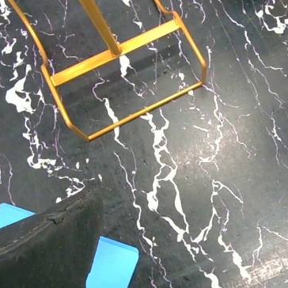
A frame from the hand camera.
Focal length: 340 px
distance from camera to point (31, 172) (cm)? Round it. 41
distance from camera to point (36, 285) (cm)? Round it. 10
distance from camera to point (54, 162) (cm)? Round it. 40
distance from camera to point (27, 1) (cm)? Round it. 45
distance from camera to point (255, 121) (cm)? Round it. 38
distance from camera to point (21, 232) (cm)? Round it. 10
